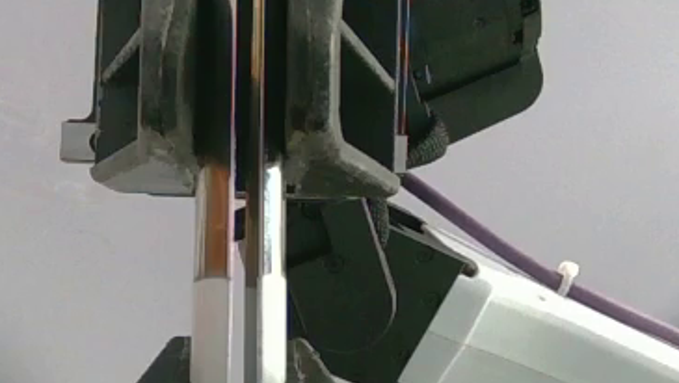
[INFO] camera distance point (177, 307) minus point (521, 60): 350mm
[INFO] camera range to point (4, 90): 574mm
[INFO] sensor-to-point (484, 108) distance: 290mm
[INFO] point (255, 84) distance to camera: 125mm
[INFO] camera-to-point (10, 164) distance: 584mm
[INFO] point (203, 378) distance to camera: 110mm
